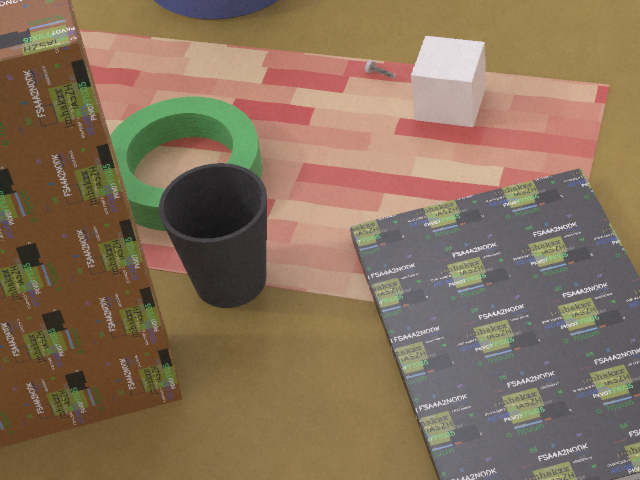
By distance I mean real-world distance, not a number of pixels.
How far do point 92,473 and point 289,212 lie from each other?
235 mm

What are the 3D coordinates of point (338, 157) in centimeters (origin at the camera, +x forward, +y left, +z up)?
(103.6, -1.3, 5.9)

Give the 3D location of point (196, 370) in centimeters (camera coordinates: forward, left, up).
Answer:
(92.1, 7.8, -8.2)

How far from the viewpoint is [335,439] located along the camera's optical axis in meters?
0.875

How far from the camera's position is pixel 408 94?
3.521 feet

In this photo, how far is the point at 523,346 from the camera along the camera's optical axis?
0.892 meters

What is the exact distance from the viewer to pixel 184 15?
1.158m

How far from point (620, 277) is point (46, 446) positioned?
14.67 inches

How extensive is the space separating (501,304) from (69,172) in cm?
30.3

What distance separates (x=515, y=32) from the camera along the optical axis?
110.9 centimetres

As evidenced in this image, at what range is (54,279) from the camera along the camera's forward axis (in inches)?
31.65

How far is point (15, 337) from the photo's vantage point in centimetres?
82.9

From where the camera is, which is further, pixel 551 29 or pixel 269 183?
pixel 551 29

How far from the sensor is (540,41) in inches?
43.27

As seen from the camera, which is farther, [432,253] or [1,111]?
[432,253]

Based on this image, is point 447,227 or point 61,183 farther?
point 447,227

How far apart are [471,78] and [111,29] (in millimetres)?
315
